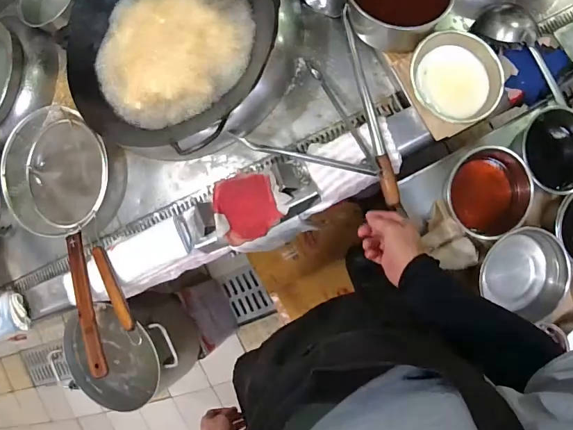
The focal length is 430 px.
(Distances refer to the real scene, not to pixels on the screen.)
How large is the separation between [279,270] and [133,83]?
93.8cm

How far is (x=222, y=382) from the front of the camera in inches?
63.24

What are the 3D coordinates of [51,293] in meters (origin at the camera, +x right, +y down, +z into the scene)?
(-0.552, 0.207, 0.900)

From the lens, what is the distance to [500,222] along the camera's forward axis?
0.793 meters

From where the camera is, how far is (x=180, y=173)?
87.4 centimetres

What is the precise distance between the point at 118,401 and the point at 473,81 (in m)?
1.154

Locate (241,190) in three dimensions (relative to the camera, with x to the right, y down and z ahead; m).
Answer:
(-0.082, -0.045, 0.788)

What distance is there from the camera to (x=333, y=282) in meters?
1.483

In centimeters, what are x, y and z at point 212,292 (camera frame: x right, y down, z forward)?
(-27.3, 29.1, 156.3)

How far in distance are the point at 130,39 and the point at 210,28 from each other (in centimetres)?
17.4

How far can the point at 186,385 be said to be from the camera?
1.613 metres

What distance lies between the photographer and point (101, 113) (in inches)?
28.91

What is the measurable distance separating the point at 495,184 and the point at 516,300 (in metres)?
0.222

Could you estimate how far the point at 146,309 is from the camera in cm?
101.7

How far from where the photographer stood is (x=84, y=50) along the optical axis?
736 mm

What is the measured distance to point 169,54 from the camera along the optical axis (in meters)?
0.751
